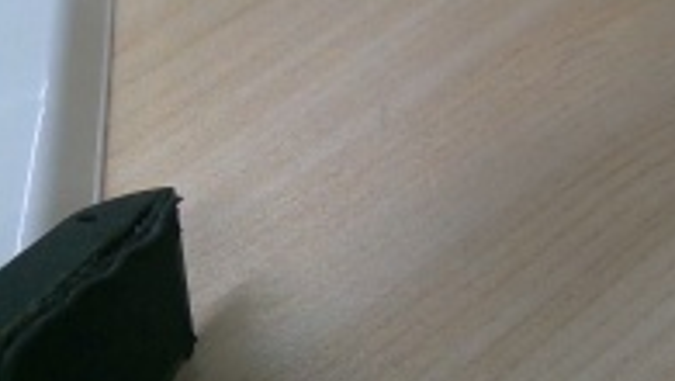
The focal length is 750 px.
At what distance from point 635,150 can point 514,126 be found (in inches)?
0.73

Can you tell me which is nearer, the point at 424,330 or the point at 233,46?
the point at 424,330

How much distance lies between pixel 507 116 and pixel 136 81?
0.059 metres

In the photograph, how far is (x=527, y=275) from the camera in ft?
0.330

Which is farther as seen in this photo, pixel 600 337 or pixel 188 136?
pixel 188 136

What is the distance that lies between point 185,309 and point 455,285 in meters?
0.035

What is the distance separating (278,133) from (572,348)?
2.11 inches

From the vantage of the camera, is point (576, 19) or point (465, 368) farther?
point (576, 19)

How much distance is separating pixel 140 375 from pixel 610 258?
0.202 feet

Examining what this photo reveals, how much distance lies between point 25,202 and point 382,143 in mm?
52

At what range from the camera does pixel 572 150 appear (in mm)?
108

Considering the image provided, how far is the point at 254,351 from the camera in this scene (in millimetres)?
102

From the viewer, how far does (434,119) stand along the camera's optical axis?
0.373 ft

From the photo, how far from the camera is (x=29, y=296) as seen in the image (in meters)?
0.069

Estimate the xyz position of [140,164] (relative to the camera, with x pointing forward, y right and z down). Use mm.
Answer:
(118, -29, -4)

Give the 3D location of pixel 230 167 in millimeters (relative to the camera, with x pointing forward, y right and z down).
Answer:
(115, -15, -3)

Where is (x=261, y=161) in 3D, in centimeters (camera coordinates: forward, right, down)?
(11.5, -1.1, -0.4)

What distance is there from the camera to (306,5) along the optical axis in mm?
127

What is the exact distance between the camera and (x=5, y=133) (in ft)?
0.405

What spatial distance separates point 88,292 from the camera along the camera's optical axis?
7.2 centimetres

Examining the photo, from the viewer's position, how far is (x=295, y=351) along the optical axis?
0.332ft
